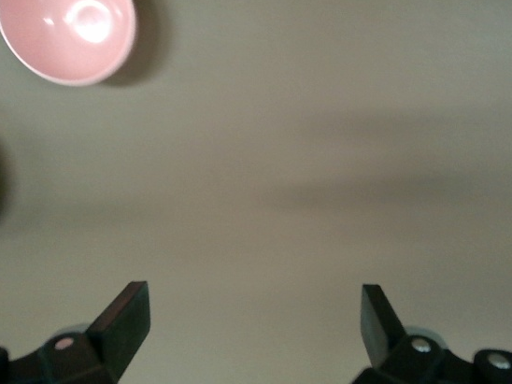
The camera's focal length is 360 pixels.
Input: Tell me the gap between the fingertips and the pink dish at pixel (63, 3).
a: 40.4 centimeters
b: 88.1 centimeters
Output: a
